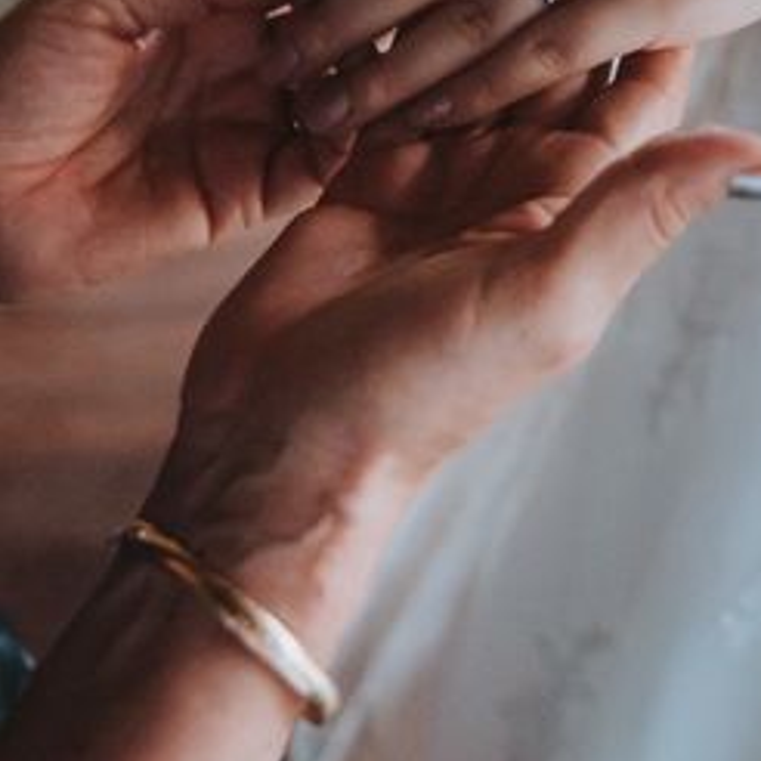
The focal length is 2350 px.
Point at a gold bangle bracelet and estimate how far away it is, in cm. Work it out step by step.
Position in the image: (242, 620)
Endpoints: (134, 521), (338, 709)
Apparent size = √((338 - 134)² + (709 - 521)²) = 277 px
Physical size ≈ 6.5 cm
Depth = focal length × physical size / apparent size = 2350 × 6.5 / 277 = 55.1 cm
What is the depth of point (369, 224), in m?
0.635
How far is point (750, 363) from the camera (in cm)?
81.8
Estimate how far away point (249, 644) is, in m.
0.547
